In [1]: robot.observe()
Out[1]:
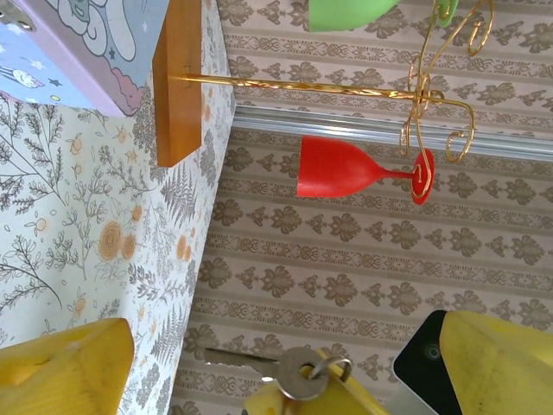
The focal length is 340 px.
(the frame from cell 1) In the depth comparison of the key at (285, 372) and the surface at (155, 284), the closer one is the key at (285, 372).
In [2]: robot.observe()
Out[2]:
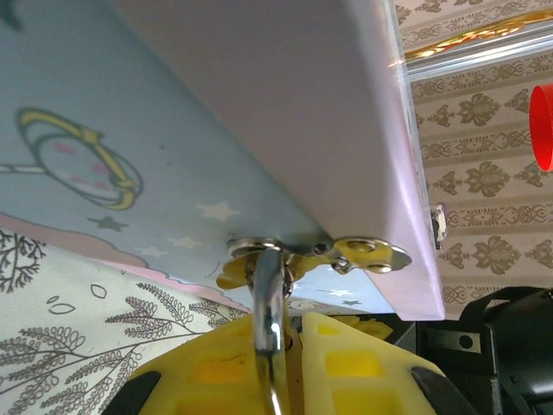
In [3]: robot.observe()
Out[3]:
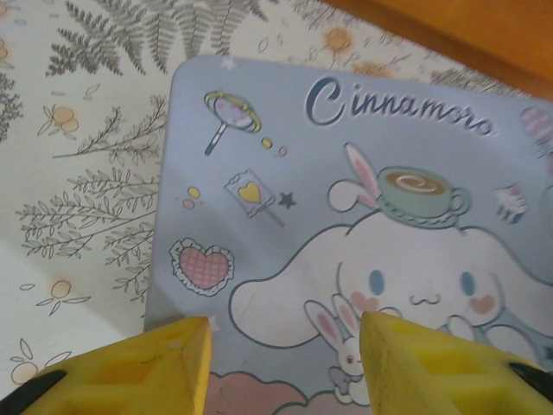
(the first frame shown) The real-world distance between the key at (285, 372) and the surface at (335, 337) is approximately 64 centimeters.
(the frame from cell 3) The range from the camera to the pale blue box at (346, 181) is 11 centimeters.
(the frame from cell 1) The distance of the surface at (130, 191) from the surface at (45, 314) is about 15 centimeters.
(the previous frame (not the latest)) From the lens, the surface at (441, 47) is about 33 centimeters away.
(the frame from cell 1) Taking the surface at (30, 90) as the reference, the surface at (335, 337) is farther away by 49 centimeters.
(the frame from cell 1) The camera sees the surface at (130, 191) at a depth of 36 centimeters.
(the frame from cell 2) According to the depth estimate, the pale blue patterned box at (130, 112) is 4 centimeters from the camera.
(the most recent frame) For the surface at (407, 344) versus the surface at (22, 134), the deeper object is the surface at (22, 134).
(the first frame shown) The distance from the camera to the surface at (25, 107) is 22 centimeters.
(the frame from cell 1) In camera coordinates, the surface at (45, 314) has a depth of 26 centimeters.
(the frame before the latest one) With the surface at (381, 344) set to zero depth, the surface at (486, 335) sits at 9 centimeters.
